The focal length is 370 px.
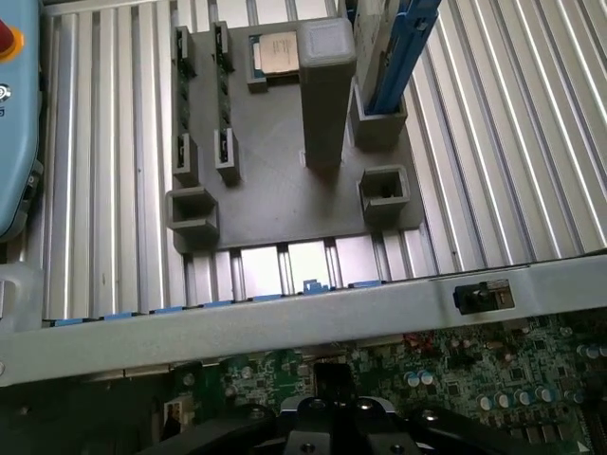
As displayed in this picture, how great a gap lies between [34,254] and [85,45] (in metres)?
0.22

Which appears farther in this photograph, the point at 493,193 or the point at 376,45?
the point at 493,193

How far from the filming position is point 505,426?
0.25 m

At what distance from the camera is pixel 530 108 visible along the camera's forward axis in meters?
0.34

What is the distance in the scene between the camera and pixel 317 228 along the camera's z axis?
30.9cm

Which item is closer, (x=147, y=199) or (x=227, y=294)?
(x=227, y=294)

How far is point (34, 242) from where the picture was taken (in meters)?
0.32

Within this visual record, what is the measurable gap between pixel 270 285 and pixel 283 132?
136 millimetres

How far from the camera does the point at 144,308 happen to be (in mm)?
302

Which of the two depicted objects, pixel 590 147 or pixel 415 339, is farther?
pixel 590 147

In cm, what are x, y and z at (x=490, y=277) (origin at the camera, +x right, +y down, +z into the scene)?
(6.5, 1.6, 12.8)

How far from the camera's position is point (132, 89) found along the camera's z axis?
35.7 centimetres

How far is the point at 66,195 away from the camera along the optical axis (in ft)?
1.08

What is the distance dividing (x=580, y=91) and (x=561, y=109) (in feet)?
0.09

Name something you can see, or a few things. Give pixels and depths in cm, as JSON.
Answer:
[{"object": "tall grey post", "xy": [325, 90], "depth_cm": 21.3}, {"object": "grey parts fixture", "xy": [285, 189], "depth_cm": 31.9}]

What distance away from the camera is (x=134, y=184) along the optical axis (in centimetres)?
33.1

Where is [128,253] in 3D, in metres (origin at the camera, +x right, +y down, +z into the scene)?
(-0.147, 0.018, 0.314)

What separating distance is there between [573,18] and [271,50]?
298 millimetres
